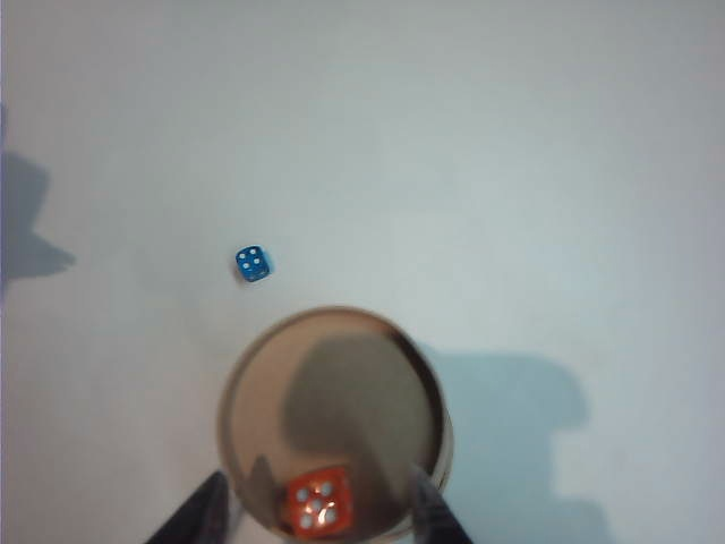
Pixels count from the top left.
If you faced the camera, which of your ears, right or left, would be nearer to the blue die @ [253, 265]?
Right.

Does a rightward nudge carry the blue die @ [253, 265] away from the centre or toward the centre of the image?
Toward the centre.

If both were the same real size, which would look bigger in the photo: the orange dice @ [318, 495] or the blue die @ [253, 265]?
The orange dice.

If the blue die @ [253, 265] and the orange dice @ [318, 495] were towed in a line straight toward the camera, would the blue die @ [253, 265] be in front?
No.

